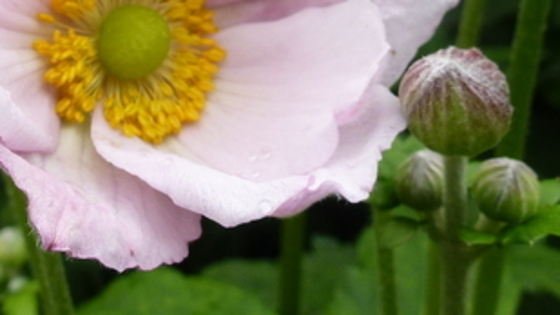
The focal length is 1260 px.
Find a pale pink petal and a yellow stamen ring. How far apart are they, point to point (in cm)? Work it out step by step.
Pale pink petal: pixel (263, 114), depth ~ 13.8 cm
Yellow stamen ring: pixel (129, 42), depth ~ 14.1 cm
Offset across the image ~ 1.7 cm
Depth offset = 14.1 - 13.8 = 0.3 cm
Straight-line distance = sqrt(offset across the image**2 + depth offset**2) = sqrt(1.7**2 + 0.3**2) = 1.7 cm
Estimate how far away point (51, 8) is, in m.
0.14
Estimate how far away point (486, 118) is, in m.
0.12
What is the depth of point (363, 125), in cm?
12.5
